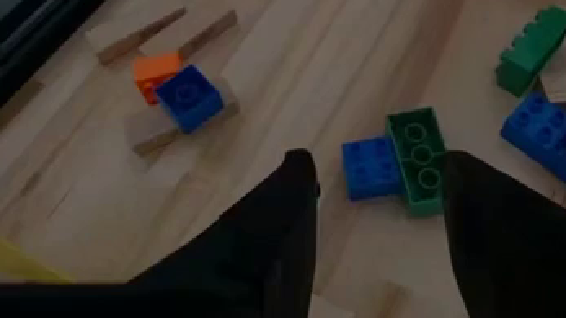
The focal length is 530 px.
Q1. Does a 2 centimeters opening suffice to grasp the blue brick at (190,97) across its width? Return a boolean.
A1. false

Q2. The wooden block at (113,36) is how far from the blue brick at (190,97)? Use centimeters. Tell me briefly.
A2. Estimated: 10.5 centimeters.

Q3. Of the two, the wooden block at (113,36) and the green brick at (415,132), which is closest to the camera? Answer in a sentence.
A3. It's the green brick.

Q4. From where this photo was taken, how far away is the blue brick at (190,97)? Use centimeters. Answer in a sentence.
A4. That's 34.5 centimeters.

